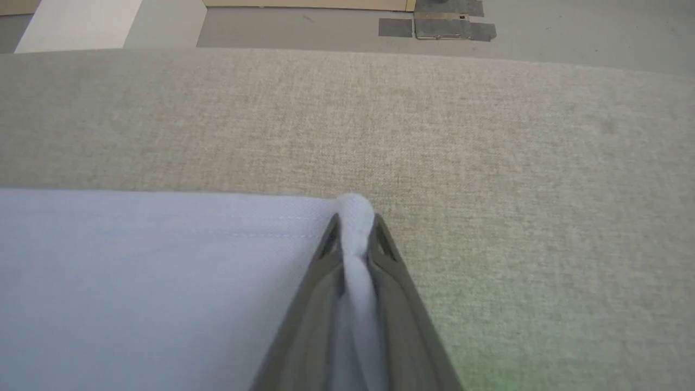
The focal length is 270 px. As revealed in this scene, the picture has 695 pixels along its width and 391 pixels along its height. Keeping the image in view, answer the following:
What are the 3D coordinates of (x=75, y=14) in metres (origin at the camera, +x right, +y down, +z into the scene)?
(-0.473, -0.313, 0.432)

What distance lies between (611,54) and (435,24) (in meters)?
0.384

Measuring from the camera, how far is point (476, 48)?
55.7cm

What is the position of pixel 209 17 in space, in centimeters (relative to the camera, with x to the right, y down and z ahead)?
(-31.7, -40.8, 60.0)

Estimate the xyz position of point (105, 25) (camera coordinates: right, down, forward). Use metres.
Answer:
(-0.401, -0.280, 0.420)

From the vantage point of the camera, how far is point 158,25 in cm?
47.1

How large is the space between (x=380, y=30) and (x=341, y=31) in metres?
0.083

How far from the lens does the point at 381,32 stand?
572mm

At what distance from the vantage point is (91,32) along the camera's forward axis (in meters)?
0.418

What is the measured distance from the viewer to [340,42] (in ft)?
1.869

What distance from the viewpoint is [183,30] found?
21.10 inches

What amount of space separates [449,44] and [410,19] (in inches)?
4.09

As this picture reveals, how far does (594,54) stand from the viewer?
548 mm

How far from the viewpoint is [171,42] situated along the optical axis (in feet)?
1.658

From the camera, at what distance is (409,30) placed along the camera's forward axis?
0.571 metres
